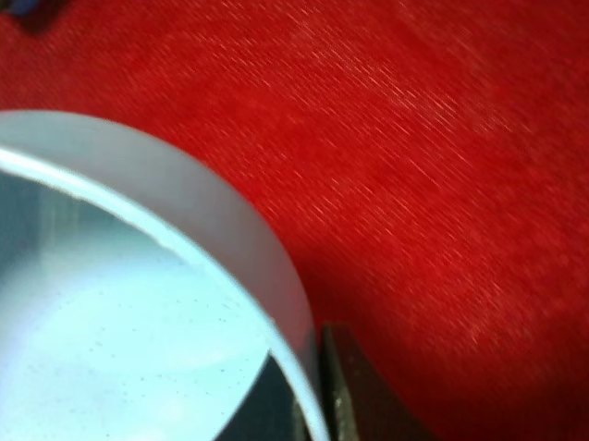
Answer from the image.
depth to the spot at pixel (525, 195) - 22 cm
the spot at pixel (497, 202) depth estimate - 22 cm
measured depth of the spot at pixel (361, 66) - 22 cm
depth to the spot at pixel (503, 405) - 24 cm
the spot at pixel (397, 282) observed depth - 23 cm
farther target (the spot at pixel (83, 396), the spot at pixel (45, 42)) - the spot at pixel (45, 42)
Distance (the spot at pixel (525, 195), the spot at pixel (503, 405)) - 9 cm
